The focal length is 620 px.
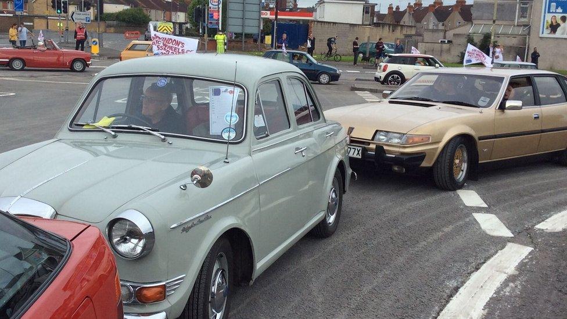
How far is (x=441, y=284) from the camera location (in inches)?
199

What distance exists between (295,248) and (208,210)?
2.30 metres

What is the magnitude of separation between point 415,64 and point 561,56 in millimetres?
20551

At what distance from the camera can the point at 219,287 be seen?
3.87 metres

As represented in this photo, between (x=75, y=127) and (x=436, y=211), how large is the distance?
164 inches

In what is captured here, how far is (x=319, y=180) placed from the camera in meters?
5.47

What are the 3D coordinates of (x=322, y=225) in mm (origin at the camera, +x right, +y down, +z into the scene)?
(365, 620, 5898)

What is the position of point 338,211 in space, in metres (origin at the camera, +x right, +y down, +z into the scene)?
(0.55, 0.52, 6.23)

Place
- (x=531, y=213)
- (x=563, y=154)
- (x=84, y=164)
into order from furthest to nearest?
1. (x=563, y=154)
2. (x=531, y=213)
3. (x=84, y=164)

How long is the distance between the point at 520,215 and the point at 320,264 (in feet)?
9.71

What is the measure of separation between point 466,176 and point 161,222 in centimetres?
588

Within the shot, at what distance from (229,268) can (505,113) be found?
5.82 metres

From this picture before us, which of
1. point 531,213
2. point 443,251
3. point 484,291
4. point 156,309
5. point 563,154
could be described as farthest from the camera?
point 563,154

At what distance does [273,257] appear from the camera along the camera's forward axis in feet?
14.9

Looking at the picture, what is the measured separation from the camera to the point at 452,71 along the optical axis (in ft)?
30.1

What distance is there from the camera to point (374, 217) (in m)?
6.87

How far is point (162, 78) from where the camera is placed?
4836 millimetres

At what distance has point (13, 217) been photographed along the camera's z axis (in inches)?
97.1

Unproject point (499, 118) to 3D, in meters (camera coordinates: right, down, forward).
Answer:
(2.92, -0.56, 8.44)

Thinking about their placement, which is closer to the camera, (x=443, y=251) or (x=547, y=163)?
(x=443, y=251)

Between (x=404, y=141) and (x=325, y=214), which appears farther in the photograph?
(x=404, y=141)

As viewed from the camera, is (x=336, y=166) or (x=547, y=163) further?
(x=547, y=163)

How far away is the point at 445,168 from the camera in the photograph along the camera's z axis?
782cm
